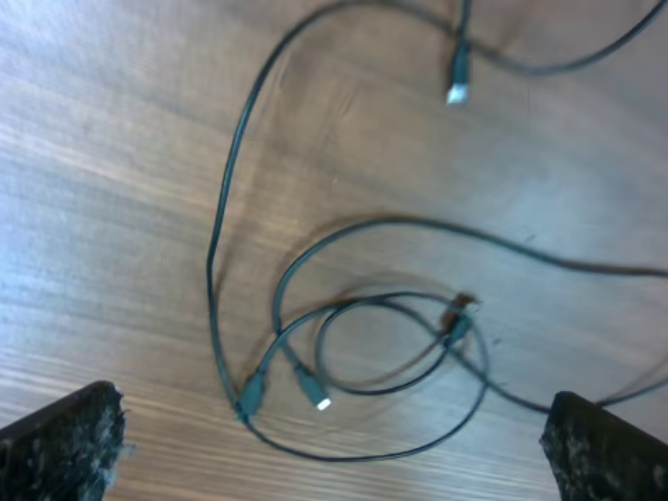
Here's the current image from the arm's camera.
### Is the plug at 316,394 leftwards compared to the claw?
Yes.

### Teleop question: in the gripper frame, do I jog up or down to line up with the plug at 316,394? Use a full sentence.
In gripper coordinates, the vertical direction toward the plug at 316,394 is down.

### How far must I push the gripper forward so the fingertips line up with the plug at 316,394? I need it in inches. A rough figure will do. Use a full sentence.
The gripper's remaining advance to be level with the plug at 316,394 is 7 inches.

